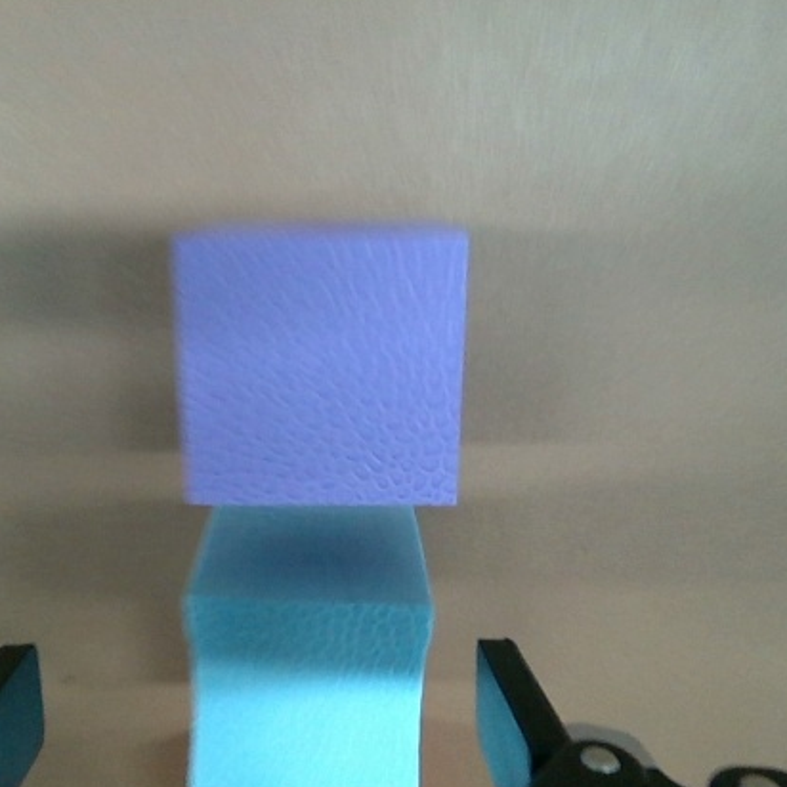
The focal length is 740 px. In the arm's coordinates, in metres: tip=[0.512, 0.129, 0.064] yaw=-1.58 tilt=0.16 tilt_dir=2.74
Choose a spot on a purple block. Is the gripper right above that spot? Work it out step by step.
Purple block: pixel (319, 363)
Spot straight below the gripper: (262, 640)
Offset right in the image ≈ 0.014 m
Offset up in the image ≈ 0.066 m
Image right, in the arm's axes = (cos(yaw), sin(yaw)) = (cos(-1.58), sin(-1.58)) = (-0.009, -1.000)
Image up, in the arm's axes = (-sin(yaw), cos(yaw)) = (1.000, -0.009)
Move = offset right · image right + offset up · image up = 0.014 · (-0.009, -1.000) + 0.066 · (1.000, -0.009) = (0.066, -0.015) m
Goal = tip + move = (0.512, 0.129) + (0.066, -0.015) = (0.578, 0.114) m
Distance to move = √(0.066² + (-0.015)²) = 0.068 m
Lined up (within 0.02 m)? 0.068 ≥ 0.02, so no
